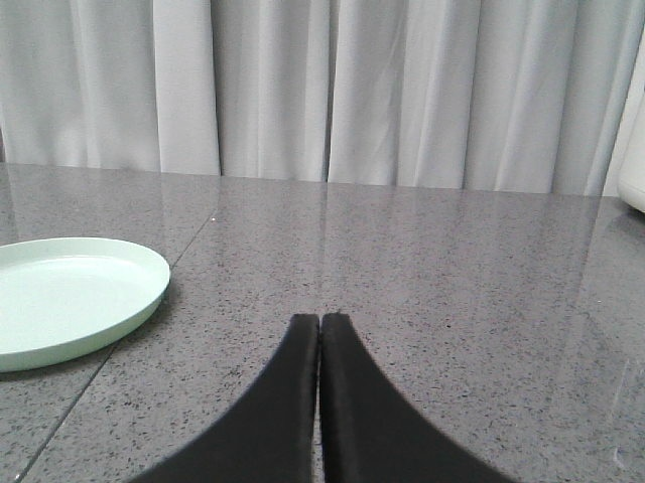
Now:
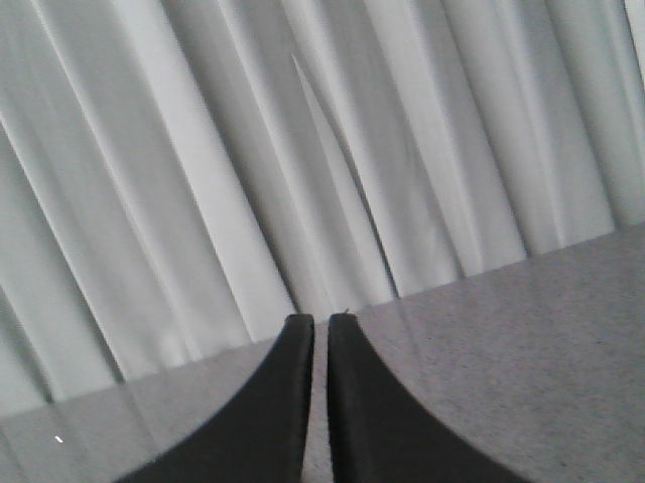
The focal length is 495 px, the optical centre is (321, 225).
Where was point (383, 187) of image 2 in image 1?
[355, 61]
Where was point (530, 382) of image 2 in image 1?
[432, 263]
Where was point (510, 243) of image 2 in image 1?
[451, 169]
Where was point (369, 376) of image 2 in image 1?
on the gripper
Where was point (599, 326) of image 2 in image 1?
[511, 243]
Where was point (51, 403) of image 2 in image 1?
out of view
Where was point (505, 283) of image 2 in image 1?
[434, 196]
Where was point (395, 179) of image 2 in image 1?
[370, 58]
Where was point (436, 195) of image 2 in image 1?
[403, 94]
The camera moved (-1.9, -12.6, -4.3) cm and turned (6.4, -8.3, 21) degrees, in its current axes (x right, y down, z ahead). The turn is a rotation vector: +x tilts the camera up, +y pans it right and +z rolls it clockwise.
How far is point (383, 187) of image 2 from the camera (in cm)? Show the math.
Match in image 1: (355, 61)
Lens distortion: small
Corrected for the turn = (355, 61) rotated by (-6.4, 8.3, -21) degrees = (374, 104)
Disparity in y = 104 - 187 = -83 px
Pixels from centre = 104 - 225 = -121 px
Depth = (focal length × move down - pixels from centre × move ahead) / disparity = (495 × (-12.6) - (-121) × (-4.3)) / (-83) = (-6237 - 520.3) / (-83) = -6757.3 / (-83) = 81.4 cm
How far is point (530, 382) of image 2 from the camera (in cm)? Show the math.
Match in image 1: (432, 263)
Lens distortion: small
Corrected for the turn = (432, 263) rotated by (-6.4, 8.3, -21) degrees = (528, 263)
Disparity in y = 263 - 382 = -119 px
Pixels from centre = 263 - 225 = 38 px
Depth = (focal length × move down - pixels from centre × move ahead) / disparity = (495 × (-12.6) - 38 × (-4.3)) / (-119) = (-6237 - (-163.4)) / (-119) = -6073.6 / (-119) = 51.0 cm
